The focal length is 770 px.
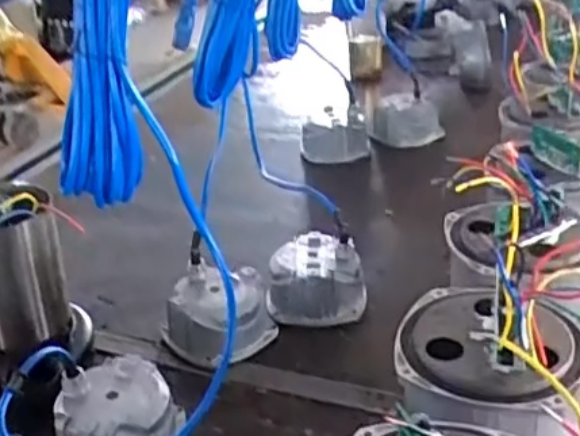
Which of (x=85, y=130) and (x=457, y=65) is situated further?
(x=457, y=65)

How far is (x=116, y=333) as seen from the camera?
1.02 m

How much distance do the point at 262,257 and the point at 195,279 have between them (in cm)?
29.0

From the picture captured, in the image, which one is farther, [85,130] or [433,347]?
[85,130]

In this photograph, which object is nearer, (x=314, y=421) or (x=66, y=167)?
(x=66, y=167)

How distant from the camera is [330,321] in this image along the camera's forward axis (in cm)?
99.9

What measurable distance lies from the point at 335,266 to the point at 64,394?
0.38m

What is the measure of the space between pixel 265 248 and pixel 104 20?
67.9 cm

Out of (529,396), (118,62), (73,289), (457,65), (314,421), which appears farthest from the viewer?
(457,65)

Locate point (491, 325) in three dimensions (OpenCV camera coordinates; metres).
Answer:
(0.149, 0.080, 0.577)

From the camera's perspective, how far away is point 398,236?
3.812 feet

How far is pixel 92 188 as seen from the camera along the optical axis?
0.70 metres

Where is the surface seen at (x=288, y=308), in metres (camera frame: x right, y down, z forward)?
(-0.002, 0.120, 1.031)

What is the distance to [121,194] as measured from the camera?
2.298ft

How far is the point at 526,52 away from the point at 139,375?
662 mm

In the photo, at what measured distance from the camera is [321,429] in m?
0.83

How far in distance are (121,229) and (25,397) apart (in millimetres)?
519

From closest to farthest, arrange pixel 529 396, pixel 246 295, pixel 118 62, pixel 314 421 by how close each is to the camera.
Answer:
pixel 529 396
pixel 118 62
pixel 314 421
pixel 246 295

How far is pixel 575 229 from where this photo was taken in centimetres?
71.5

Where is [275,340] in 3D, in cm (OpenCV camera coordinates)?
(-1.9, 15.8, 99.5)

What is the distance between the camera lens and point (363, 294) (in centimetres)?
104.0

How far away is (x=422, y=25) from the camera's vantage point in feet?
7.90

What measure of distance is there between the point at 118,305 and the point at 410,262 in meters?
0.42
